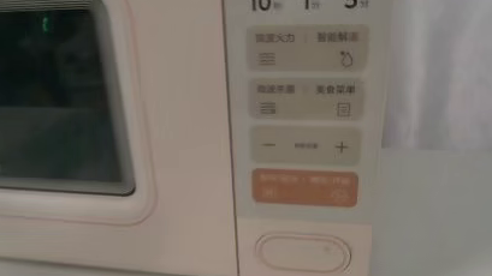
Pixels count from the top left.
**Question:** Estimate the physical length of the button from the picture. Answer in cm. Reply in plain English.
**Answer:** My estimate is 6 cm.

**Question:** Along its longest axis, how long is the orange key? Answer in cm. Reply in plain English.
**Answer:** Around 6 cm, longest side.

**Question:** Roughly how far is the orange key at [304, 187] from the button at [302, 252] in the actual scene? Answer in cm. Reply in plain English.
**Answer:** roughly 5 cm

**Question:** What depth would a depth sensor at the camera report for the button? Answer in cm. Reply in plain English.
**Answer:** Maybe 29 cm.

